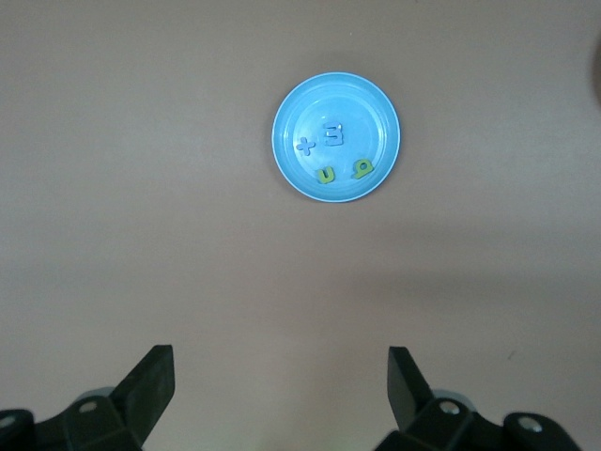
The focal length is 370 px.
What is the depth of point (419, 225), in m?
0.60
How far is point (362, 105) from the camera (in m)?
0.57
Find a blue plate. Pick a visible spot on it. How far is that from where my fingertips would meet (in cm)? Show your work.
Where the fingertips would meet: pixel (280, 367), depth ≈ 16.4 cm
Blue plate: pixel (336, 129), depth ≈ 58.3 cm
Forward = object depth − fingertip depth = 58.3 − 16.4 = 41.9 cm
Right of the fingertips ≈ 6.3 cm
Down from the fingertips ≈ -22.3 cm
Total distance = √(forward² + right² + down²) = √(41.9² + 6.3² + (-22.3)²) = 47.9 cm
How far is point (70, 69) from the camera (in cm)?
59.9
